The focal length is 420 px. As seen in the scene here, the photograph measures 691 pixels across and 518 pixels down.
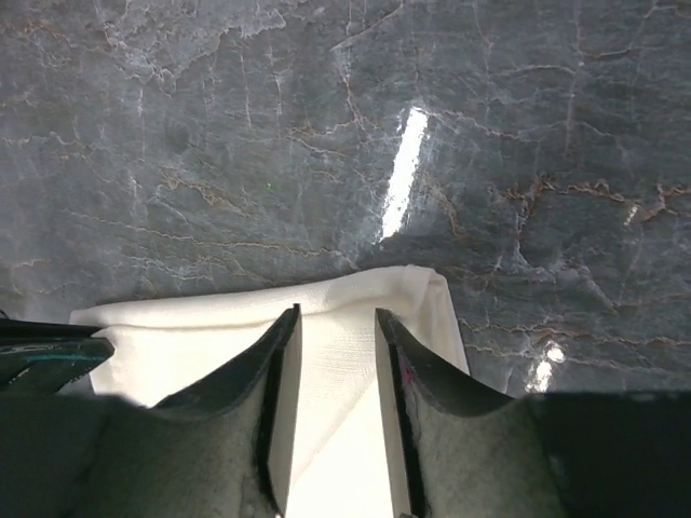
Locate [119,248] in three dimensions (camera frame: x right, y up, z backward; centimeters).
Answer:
(-12.6, 0.6, -23.7)

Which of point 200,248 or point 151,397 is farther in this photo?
point 151,397

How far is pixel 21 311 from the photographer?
0.330 metres

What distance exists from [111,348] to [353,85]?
215 mm

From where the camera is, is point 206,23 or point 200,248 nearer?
point 206,23

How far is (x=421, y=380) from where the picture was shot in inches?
3.33

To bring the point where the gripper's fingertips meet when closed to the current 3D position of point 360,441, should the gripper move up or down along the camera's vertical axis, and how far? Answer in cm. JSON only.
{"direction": "down", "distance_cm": 6.1}

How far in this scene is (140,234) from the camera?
22.3 cm

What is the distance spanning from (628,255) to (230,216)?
0.150 meters

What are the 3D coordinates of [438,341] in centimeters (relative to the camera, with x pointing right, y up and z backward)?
(3.5, -3.0, -15.3)

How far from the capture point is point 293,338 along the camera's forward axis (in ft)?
0.385

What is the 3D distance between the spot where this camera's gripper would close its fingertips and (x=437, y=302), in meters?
0.036

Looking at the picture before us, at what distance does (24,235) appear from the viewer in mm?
285

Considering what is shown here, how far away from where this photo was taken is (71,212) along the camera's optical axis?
248mm

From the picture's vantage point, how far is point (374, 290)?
6.35 inches

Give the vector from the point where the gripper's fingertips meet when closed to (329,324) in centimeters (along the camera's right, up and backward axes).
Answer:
(-0.4, -0.6, -2.7)

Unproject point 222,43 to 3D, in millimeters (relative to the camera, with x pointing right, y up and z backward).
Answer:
(-46, 83, -160)

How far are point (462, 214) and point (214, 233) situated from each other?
11.5 centimetres

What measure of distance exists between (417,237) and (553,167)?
0.158ft

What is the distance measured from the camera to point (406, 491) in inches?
3.00

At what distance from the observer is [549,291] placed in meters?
0.134

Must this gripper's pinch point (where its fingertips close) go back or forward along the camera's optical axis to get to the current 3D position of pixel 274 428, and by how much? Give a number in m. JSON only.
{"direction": "back", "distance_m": 0.064}

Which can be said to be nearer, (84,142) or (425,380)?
(425,380)

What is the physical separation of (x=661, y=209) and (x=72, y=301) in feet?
1.054

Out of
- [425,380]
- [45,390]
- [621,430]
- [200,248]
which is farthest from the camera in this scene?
[45,390]

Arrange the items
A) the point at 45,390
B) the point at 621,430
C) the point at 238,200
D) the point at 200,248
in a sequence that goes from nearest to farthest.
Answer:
the point at 621,430 < the point at 238,200 < the point at 200,248 < the point at 45,390

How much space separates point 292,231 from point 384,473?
116mm
